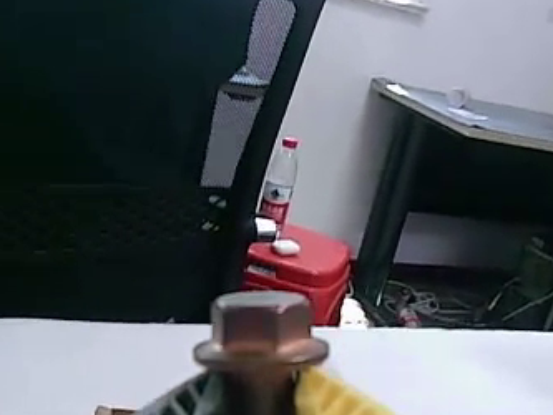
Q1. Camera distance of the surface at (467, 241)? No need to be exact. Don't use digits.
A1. Two hundred sixty-seven centimetres

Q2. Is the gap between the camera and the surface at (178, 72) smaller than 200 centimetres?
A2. Yes

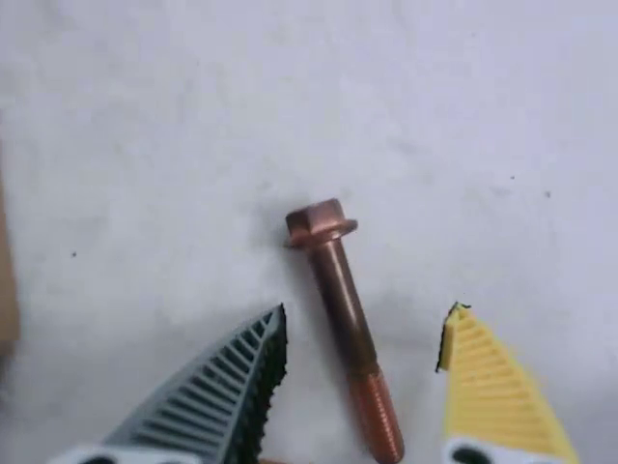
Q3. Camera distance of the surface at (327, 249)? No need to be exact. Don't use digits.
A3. Fourteen centimetres

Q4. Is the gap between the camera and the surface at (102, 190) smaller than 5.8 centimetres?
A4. No

